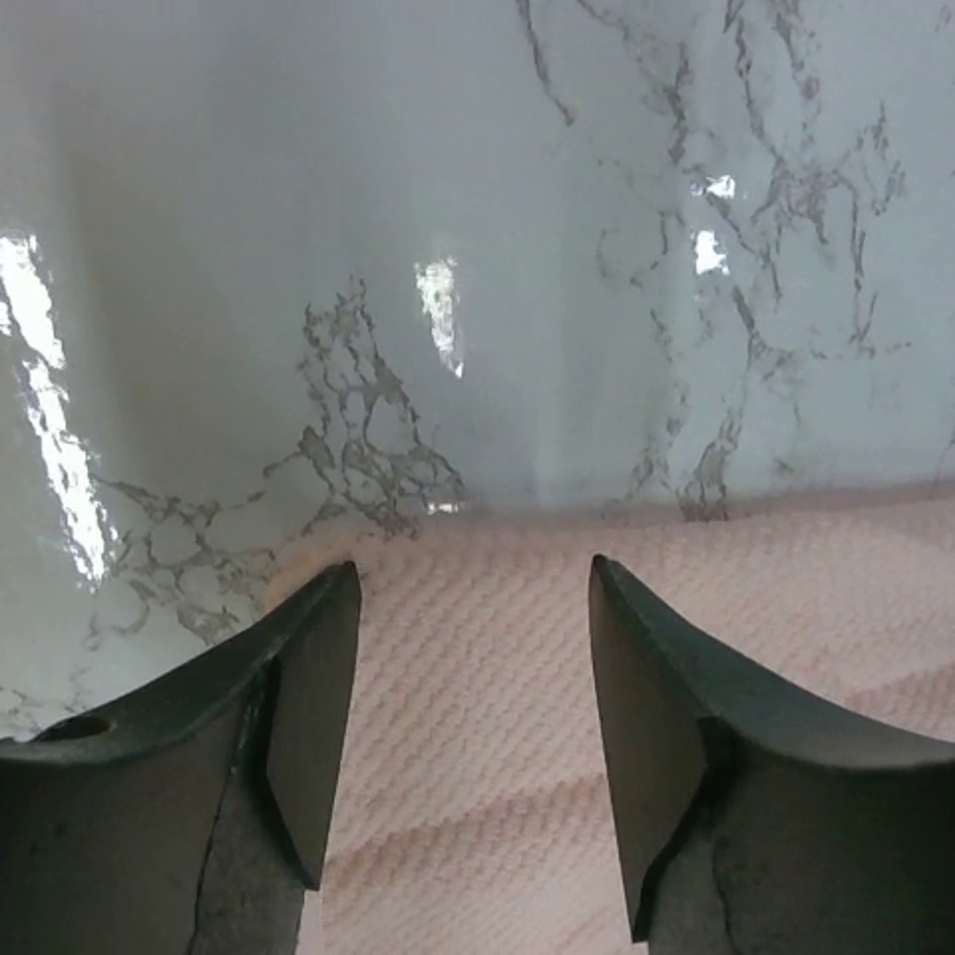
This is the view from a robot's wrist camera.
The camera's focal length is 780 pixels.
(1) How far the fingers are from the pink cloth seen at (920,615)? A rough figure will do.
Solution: 0.14 m
